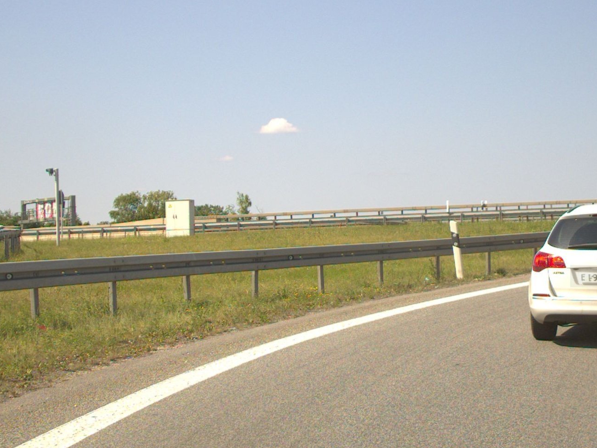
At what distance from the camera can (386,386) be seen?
13282 millimetres

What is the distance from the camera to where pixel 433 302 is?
23311 millimetres

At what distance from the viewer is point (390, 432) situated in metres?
10.9

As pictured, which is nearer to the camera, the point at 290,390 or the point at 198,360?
the point at 290,390

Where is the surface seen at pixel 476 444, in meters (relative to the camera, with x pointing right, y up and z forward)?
(1.15, -1.42, 10.22)

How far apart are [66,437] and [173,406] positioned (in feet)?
5.51

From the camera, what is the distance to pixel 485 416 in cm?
1154

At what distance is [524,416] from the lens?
38.4ft

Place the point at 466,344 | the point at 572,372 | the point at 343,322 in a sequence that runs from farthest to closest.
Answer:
the point at 343,322 → the point at 466,344 → the point at 572,372

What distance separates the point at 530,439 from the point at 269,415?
194 cm

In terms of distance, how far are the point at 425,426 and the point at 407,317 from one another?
956 centimetres

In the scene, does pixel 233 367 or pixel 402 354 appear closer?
pixel 233 367

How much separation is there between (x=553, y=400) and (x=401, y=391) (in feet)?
4.37

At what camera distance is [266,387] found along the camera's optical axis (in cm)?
1305

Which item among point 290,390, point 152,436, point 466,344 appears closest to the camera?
point 152,436

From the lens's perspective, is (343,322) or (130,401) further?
(343,322)

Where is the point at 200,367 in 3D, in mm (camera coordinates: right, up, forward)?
(-899, -1309, 14494)

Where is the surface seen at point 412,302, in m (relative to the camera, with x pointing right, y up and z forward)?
(1.66, -1.14, 23.01)

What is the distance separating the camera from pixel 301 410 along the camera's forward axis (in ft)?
38.7

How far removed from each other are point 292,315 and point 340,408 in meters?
8.59

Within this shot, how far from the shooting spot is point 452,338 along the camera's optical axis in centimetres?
1760

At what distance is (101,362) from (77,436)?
4.13 meters

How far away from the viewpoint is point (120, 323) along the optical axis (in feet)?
60.1
